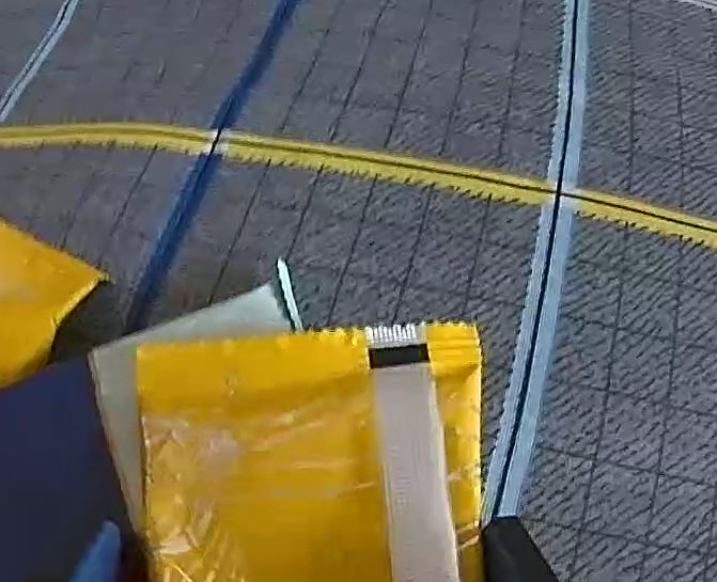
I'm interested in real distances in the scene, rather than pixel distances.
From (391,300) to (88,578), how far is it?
102 mm

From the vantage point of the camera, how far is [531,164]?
0.595 feet

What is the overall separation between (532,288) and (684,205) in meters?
0.055

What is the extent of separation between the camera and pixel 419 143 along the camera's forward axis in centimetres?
18.9

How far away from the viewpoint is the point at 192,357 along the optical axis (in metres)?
0.109

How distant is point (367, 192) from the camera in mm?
183

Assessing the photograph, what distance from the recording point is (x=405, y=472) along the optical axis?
0.333 feet

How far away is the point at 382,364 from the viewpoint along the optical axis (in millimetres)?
108

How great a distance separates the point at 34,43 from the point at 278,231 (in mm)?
160

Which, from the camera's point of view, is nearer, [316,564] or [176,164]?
[316,564]

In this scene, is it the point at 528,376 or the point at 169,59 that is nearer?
the point at 528,376

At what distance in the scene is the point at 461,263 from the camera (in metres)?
0.169

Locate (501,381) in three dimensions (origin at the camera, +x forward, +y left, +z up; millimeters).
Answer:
(153, -34, -21)

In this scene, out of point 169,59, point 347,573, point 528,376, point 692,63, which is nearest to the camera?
point 347,573

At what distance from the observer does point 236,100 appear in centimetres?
20.6

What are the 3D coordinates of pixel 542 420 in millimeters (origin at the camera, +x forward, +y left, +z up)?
(148, -43, -29)

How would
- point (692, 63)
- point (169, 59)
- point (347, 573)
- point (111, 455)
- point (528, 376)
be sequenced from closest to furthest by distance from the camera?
point (347, 573) → point (111, 455) → point (528, 376) → point (692, 63) → point (169, 59)

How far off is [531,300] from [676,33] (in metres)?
0.126

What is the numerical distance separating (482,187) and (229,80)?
0.307 feet

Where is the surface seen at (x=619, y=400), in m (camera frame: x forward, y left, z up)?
(0.148, -0.063, -0.025)

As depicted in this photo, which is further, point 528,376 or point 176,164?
point 176,164

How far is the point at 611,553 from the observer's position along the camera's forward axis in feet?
0.430

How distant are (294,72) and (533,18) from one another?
86 mm
